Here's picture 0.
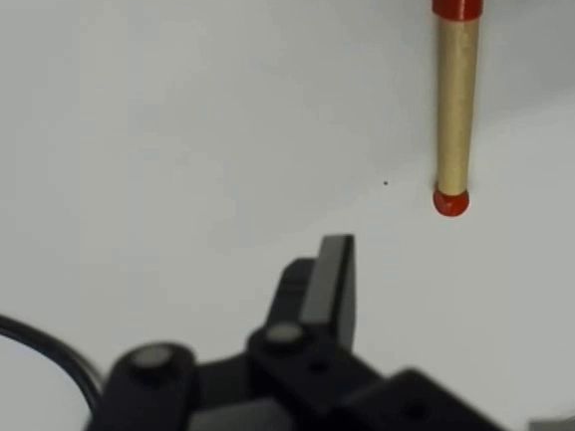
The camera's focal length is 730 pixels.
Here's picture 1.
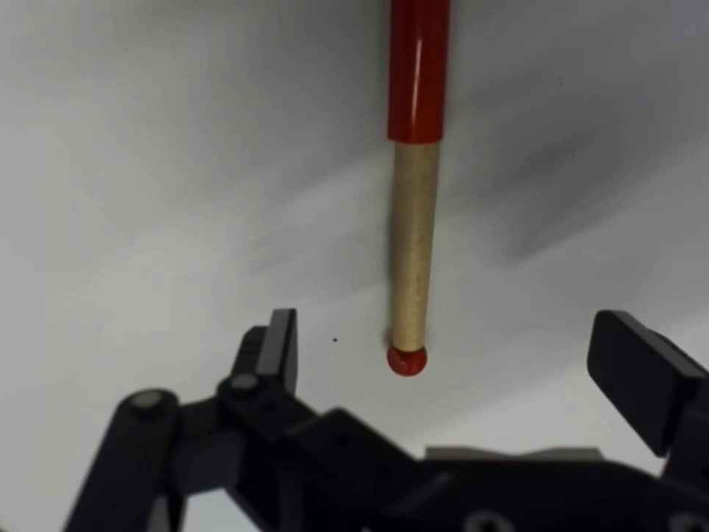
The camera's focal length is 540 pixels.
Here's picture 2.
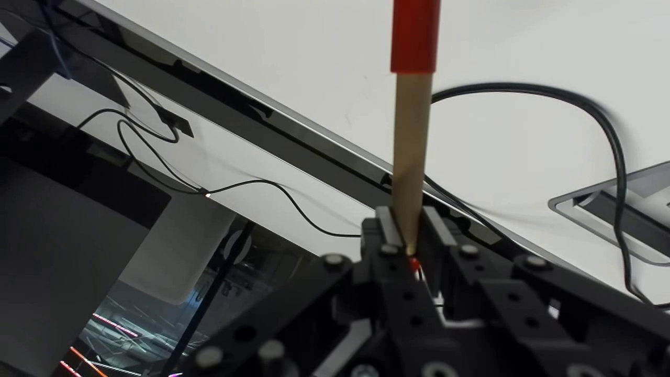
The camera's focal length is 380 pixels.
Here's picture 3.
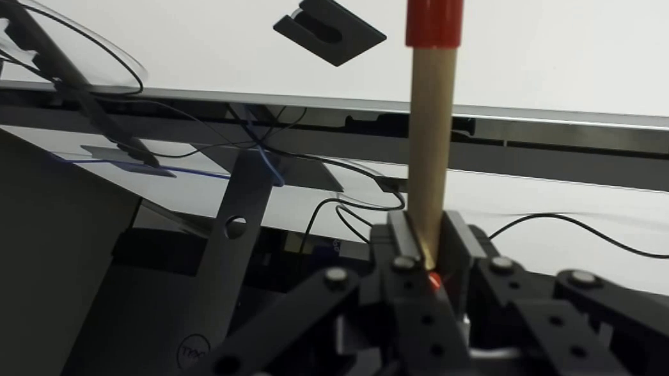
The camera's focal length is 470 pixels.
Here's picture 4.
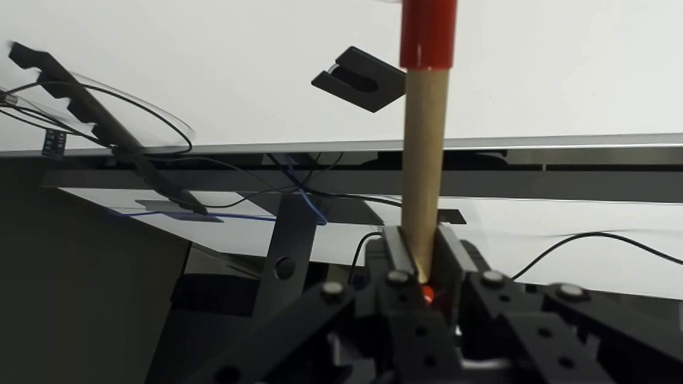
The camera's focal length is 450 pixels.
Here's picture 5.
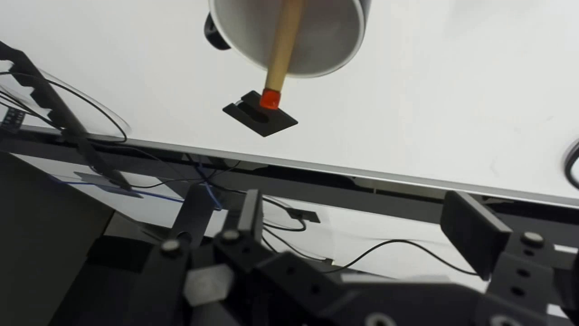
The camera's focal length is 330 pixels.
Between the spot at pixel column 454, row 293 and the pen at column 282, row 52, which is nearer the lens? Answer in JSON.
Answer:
{"value": "spot at pixel column 454, row 293"}
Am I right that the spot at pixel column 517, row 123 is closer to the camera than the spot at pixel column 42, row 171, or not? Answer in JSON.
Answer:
{"value": true}
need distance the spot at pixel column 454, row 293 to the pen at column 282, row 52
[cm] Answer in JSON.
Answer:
{"value_cm": 16.1}
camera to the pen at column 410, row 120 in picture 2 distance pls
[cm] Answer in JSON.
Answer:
{"value_cm": 14.0}
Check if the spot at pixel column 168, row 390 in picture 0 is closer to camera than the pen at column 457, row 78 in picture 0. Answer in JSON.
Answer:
{"value": true}
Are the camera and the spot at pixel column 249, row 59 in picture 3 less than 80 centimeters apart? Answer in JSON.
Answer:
{"value": true}
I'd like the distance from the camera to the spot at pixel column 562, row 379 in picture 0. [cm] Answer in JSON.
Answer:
{"value_cm": 34.7}
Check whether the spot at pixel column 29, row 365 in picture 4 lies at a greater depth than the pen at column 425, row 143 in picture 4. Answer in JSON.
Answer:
{"value": true}
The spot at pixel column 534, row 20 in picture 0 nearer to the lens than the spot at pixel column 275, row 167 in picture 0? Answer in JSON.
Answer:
{"value": true}
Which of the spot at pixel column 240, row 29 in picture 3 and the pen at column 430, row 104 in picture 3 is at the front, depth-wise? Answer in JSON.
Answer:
{"value": "pen at column 430, row 104 in picture 3"}
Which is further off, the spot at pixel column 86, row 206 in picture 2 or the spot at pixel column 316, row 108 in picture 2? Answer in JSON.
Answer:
{"value": "spot at pixel column 86, row 206 in picture 2"}
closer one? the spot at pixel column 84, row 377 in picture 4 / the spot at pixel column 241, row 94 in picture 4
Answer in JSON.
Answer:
{"value": "spot at pixel column 241, row 94 in picture 4"}
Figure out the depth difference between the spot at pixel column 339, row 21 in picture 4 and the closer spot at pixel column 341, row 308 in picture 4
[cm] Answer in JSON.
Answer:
{"value_cm": 24.7}
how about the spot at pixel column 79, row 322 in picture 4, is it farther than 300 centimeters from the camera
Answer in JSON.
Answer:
{"value": false}
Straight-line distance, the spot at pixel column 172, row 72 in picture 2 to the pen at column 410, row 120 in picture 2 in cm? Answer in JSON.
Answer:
{"value_cm": 64.3}
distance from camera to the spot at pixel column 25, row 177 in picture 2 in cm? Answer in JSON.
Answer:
{"value_cm": 72.5}
